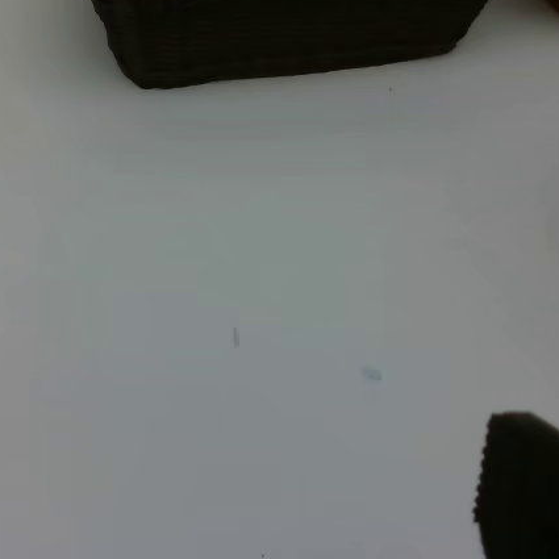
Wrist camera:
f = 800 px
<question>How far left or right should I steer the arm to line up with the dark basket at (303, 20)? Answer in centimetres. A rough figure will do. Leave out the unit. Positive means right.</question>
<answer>+6</answer>
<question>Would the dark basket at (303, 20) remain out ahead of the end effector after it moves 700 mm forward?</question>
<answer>no</answer>
